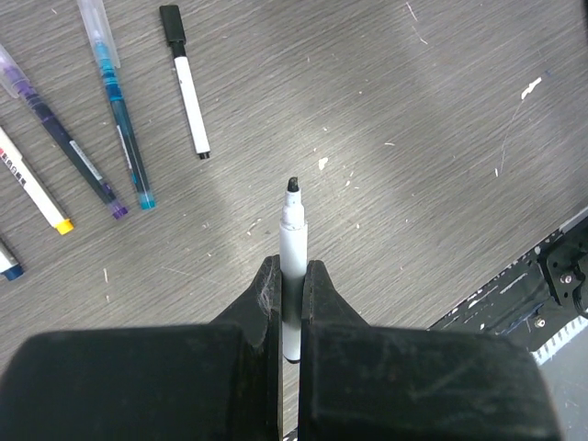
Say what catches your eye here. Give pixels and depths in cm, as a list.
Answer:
- rail [551, 277]: 37.9 cm
- black cap [172, 24]: 24.1 cm
- white pen [292, 231]: 11.2 cm

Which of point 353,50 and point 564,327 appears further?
point 564,327

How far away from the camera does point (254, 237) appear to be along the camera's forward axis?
11.25 inches

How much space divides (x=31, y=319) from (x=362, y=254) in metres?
0.254

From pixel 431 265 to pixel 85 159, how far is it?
30.0cm

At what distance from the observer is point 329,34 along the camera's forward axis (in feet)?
0.938

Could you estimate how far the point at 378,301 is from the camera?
32.7 cm

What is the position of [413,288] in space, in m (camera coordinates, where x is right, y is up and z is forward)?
(0.112, -0.062, 0.337)

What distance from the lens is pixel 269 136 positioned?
0.280 metres

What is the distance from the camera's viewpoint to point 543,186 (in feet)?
1.224

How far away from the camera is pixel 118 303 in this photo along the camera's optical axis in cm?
26.0

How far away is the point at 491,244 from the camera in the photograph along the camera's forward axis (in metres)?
0.361

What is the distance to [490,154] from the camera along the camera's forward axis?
347 mm

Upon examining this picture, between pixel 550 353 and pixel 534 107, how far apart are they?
27.0 centimetres

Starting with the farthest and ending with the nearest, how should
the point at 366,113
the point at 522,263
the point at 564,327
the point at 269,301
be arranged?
the point at 564,327 > the point at 522,263 > the point at 366,113 > the point at 269,301

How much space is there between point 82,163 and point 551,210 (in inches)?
17.35

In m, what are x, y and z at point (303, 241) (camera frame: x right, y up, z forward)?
(0.003, -0.006, 0.116)

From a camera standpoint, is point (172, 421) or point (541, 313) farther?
point (541, 313)
